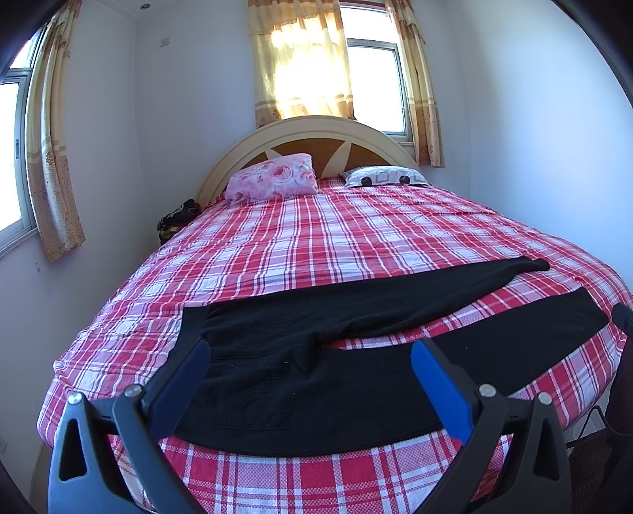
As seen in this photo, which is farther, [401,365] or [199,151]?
[199,151]

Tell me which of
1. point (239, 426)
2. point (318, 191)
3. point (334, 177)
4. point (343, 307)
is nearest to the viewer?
point (239, 426)

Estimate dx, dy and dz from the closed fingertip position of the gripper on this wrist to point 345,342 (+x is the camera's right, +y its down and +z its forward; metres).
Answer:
(0.052, 0.068, 0.197)

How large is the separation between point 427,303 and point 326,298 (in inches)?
7.09

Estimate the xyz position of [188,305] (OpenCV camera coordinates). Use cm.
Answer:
(-25.1, 7.3, 45.7)

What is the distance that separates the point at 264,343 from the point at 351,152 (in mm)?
1742

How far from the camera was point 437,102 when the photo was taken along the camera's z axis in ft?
4.967

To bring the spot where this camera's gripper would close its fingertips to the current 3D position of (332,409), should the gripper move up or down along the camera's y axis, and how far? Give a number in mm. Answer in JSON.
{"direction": "down", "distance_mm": 120}

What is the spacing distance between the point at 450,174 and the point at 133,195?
8.958 ft

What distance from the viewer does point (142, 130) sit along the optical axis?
1.430 metres

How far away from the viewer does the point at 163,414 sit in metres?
0.062

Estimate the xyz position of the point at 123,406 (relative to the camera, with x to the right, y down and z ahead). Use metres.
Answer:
(-0.063, 0.046, 0.054)

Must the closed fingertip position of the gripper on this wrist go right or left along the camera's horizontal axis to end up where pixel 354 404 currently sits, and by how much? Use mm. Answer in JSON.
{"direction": "right", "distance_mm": 51}

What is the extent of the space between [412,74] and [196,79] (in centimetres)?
177.3

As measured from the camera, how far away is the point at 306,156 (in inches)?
54.54

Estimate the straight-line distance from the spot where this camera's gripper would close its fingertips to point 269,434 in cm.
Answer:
17.2

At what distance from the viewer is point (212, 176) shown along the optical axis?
168.7cm

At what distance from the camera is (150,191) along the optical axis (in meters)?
1.681

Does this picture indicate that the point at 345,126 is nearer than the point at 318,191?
No

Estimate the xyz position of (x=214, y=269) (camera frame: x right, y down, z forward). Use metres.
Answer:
(-0.245, -0.001, 0.592)

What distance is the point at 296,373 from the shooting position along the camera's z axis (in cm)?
28.3

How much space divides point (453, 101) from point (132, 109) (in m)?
2.845

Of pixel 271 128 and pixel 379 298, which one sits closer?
pixel 379 298

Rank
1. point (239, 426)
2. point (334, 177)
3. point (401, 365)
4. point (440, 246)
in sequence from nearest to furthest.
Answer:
1. point (239, 426)
2. point (401, 365)
3. point (440, 246)
4. point (334, 177)

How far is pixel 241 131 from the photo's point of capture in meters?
1.594

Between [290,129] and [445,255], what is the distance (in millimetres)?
1525

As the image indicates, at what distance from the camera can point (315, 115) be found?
5.066 ft
